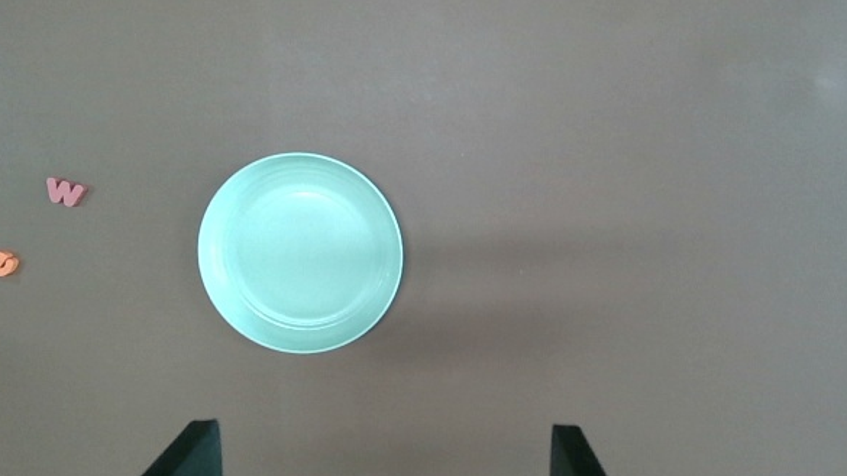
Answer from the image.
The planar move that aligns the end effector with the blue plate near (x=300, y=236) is 4.5 in to the left and 0.4 in up.
